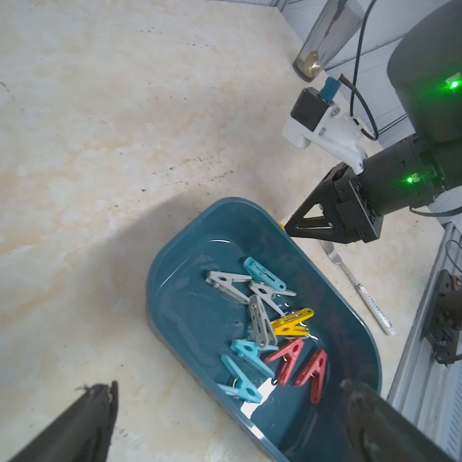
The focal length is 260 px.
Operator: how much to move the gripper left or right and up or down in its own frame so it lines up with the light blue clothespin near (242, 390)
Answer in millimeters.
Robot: right: 21 millimeters and down: 139 millimeters
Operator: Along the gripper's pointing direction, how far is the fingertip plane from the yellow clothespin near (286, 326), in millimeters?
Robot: roughly 156 millimeters
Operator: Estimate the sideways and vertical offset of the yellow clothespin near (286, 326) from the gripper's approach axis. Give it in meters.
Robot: right: 0.074 meters and down: 0.121 meters
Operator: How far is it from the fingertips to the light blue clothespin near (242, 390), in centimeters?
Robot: roughly 17.0 centimeters
